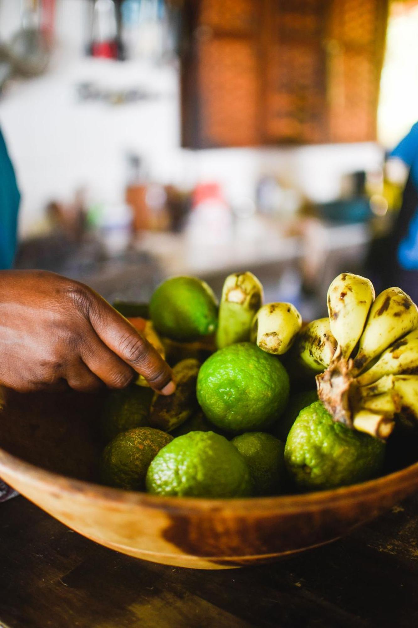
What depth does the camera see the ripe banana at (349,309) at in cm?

53

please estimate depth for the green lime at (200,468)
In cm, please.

46

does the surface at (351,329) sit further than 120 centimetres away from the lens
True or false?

false

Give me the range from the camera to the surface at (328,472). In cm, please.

48

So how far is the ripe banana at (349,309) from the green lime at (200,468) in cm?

16

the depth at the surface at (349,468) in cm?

48

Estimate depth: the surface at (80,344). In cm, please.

55

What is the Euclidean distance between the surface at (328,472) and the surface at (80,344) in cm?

20

